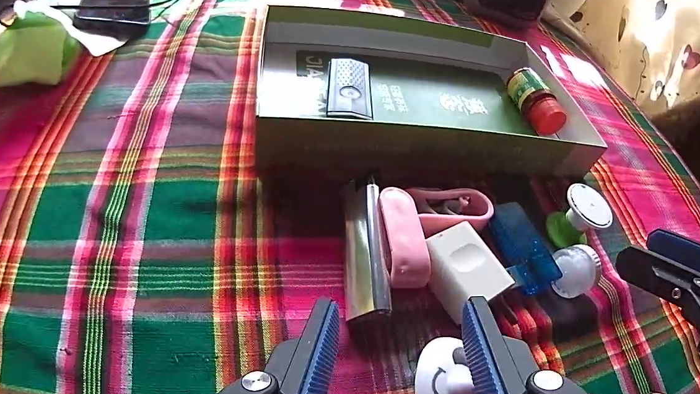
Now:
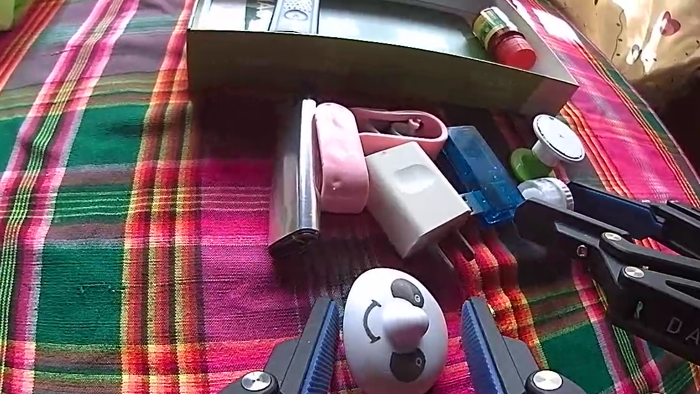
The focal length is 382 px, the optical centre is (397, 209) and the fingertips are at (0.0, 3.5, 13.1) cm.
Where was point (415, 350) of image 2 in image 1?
out of view
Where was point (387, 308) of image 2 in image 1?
[451, 374]
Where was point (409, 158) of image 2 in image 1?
[462, 238]
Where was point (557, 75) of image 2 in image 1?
[587, 139]
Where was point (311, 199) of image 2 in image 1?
[383, 281]
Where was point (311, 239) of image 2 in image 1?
[385, 316]
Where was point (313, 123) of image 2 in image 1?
[379, 210]
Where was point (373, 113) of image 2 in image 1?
[429, 193]
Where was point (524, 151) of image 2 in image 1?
[558, 215]
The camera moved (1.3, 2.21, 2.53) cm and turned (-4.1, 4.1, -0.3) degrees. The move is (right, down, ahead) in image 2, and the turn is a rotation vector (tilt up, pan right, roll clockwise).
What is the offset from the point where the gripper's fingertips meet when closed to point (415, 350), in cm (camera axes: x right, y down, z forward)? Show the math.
In image 1: out of view, so can't triangulate
Depth by eye ~ 11.2 cm
Right of the camera ~ 0.6 cm
Down from the camera ~ 4.3 cm
From the fingertips = (right, down, depth) - fingertips = (0.6, 4.3, 11.2) - (0.0, 3.5, 13.1) = (0.6, 0.8, -1.9) cm
Between the fingers? yes
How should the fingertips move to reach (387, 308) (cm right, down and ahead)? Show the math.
In image 1: (451, 374)
Lens distortion: too large to triangulate
Depth by eye ~ 11.3 cm
Right of the camera = (x - centre x) * depth / focal length = (387 - 397) * 11.3 / 382 = -0.3 cm
Down from the camera = (y - centre y) * depth / focal length = (308 - 209) * 11.3 / 382 = 2.9 cm
From the fingertips = (right, down, depth) - fingertips = (-0.3, 2.9, 11.3) - (0.0, 3.5, 13.1) = (-0.3, -0.6, -1.8) cm
Between the fingers? yes
